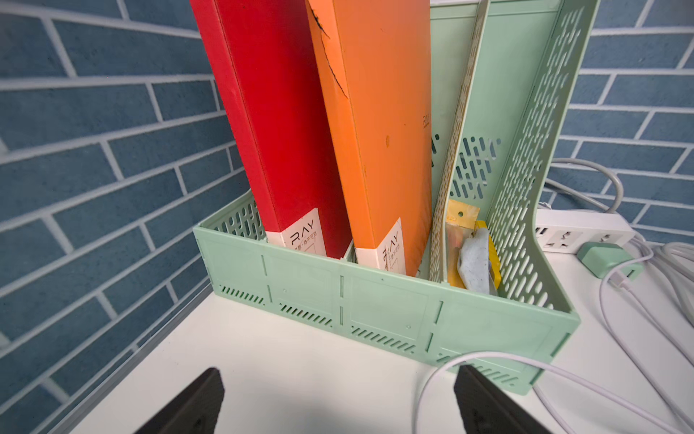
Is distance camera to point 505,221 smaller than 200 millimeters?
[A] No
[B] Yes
[A]
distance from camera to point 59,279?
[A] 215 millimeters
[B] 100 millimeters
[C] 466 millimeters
[A]
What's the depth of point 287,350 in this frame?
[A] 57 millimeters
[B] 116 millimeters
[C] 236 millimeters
[C]
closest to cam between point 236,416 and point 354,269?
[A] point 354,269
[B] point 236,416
[B]
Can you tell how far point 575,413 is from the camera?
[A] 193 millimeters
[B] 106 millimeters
[A]
